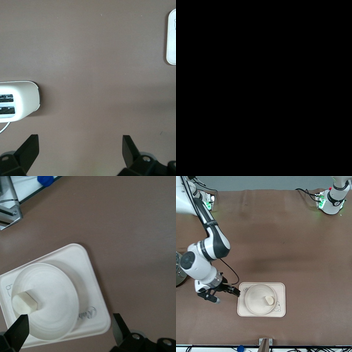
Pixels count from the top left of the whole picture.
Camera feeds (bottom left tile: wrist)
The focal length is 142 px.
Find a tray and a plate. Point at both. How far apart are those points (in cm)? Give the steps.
Tray: at (86, 268), depth ≈ 33.4 cm
Plate: at (54, 297), depth ≈ 36.8 cm
Offset across the image ≈ 11.3 cm
Depth offset = 36.8 − 33.4 = 3.4 cm
Total distance = √(offset across the image² + depth offset²) = √(11.3² + 3.4²) = 11.8 cm
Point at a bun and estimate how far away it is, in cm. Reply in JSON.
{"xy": [24, 302], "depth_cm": 35.1}
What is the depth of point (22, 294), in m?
0.369
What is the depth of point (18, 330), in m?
0.125
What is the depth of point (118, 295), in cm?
31.5
